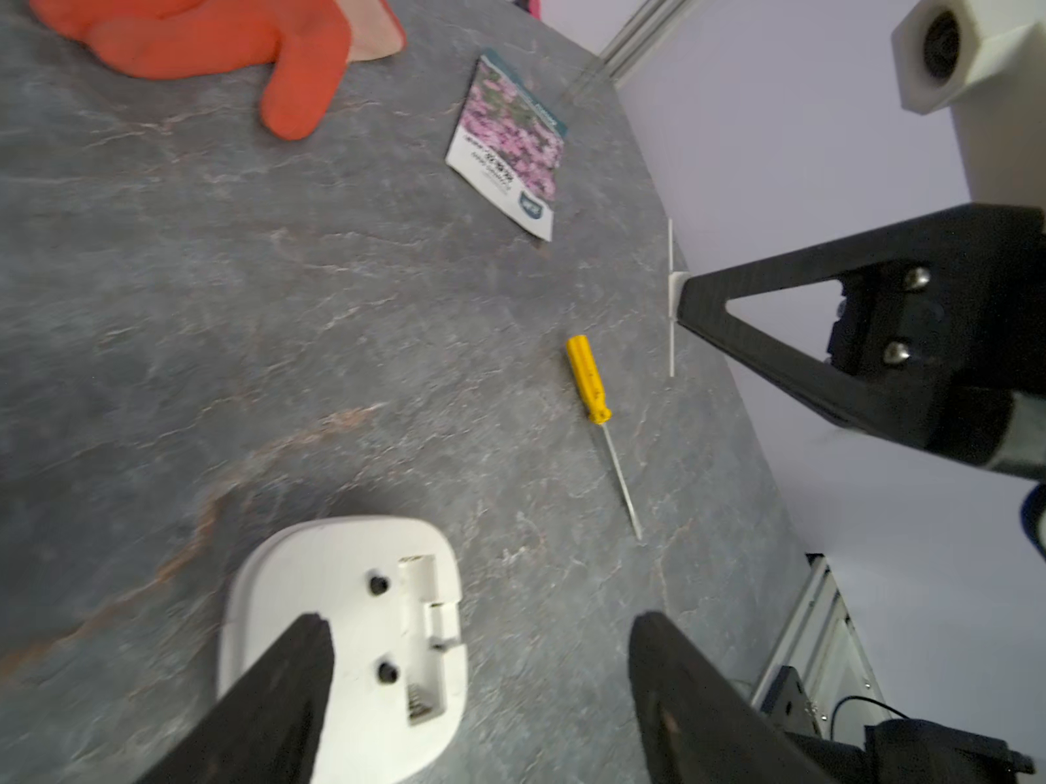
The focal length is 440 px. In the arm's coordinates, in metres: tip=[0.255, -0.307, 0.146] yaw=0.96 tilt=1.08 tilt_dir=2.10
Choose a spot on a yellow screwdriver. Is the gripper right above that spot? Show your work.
Yellow screwdriver: at (587, 380)
Spot straight below the gripper: (289, 629)
Gap right in the image ≈ 0.194 m
Gap up in the image ≈ 0.162 m
Image right, in the arm's axes = (cos(yaw), sin(yaw)) = (cos(0.96), sin(0.96)) = (0.574, 0.819)
Image up, in the arm's axes = (-sin(yaw), cos(yaw)) = (-0.819, 0.574)
Move = gap right × image right + gap up × image up = 0.194 × (0.574, 0.819) + 0.162 × (-0.819, 0.574) = (-0.021, 0.252) m
Goal = tip + move = (0.255, -0.307) + (-0.021, 0.252) = (0.234, -0.055) m
Distance to move = √((-0.021)² + 0.252²) = 0.253 m
Lined up (within 0.02 m)? 0.253 ≥ 0.02, so no
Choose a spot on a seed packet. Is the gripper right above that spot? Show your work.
Seed packet: at (505, 149)
Spot straight below the gripper: (289, 629)
Gap right in the image ≈ 0.116 m
Gap up in the image ≈ 0.350 m
Image right, in the arm's axes = (cos(yaw), sin(yaw)) = (cos(0.96), sin(0.96)) = (0.574, 0.819)
Image up, in the arm's axes = (-sin(yaw), cos(yaw)) = (-0.819, 0.574)
Move = gap right × image right + gap up × image up = 0.116 × (0.574, 0.819) + 0.350 × (-0.819, 0.574) = (-0.220, 0.296) m
Goal = tip + move = (0.255, -0.307) + (-0.220, 0.296) = (0.035, -0.011) m
Distance to move = √((-0.220)² + 0.296²) = 0.369 m
Lined up (within 0.02 m)? 0.369 ≥ 0.02, so no
